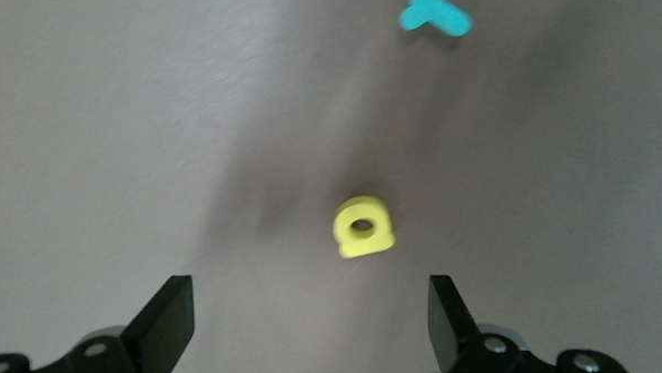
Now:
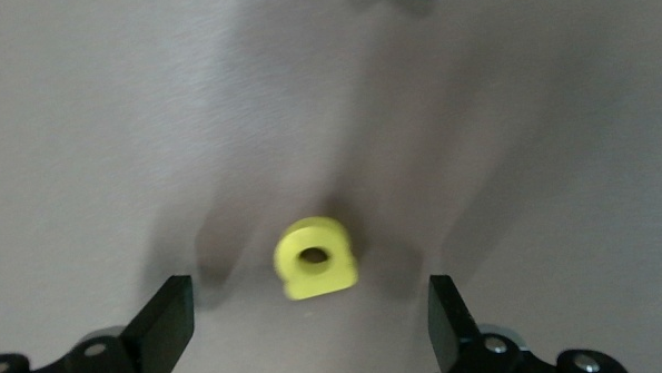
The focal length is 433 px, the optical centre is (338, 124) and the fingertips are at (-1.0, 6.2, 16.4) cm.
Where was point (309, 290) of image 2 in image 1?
[358, 250]
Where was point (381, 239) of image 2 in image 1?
[414, 215]
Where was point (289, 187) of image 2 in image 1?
[338, 167]
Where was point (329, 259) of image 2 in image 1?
[374, 228]
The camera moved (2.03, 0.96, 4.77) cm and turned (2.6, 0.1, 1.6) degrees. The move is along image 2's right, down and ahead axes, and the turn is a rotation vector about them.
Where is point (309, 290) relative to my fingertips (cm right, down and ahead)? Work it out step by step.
Same point in image 1: (358, 250)
Lens distortion: small
With the camera's turn undone = (358, 250) rotated by (-2.6, -0.1, -1.6) degrees = (361, 271)
Disparity in x = 361 - 309 = 52 px
Pixels from centre = 361 - 338 = 23 px
Depth = (focal length × move right - pixels from centre × move ahead) / disparity = (433 × 2.03 - 23 × 4.77) / 52 = (878.99 - 109.71) / 52 = 769.28 / 52 = 14.8 cm
Right of the camera = (x - centre x) × depth / focal length = (309 - 338) × 14.8 / 433 = -1.0 cm
Down from the camera = (y - centre y) × depth / focal length = (290 - 124) × 14.8 / 433 = 5.7 cm
Offset = (right, down, depth) - fingertips = (-1.0, 5.7, 14.8) - (-1.0, 6.2, 16.4) = (0.0, -0.5, -1.6) cm
Between the fingers? yes
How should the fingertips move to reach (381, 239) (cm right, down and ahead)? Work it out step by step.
Same point in image 1: (414, 215)
Lens distortion: small
With the camera's turn undone = (414, 215) rotated by (-2.6, -0.1, -1.6) degrees = (417, 234)
Disparity in x = 417 - 381 = 36 px
Pixels from centre = 417 - 338 = 79 px
Depth = (focal length × move right - pixels from centre × move ahead) / disparity = (433 × 2.03 - 79 × 4.77) / 36 = (878.99 - 376.83) / 36 = 502.16 / 36 = 13.9 cm
Right of the camera = (x - centre x) × depth / focal length = (381 - 338) × 13.9 / 433 = 1.4 cm
Down from the camera = (y - centre y) × depth / focal length = (239 - 124) × 13.9 / 433 = 3.7 cm
Offset = (right, down, depth) - fingertips = (1.4, 3.7, 13.9) - (-1.0, 6.2, 16.4) = (2.4, -2.5, -2.5) cm
Between the fingers? no
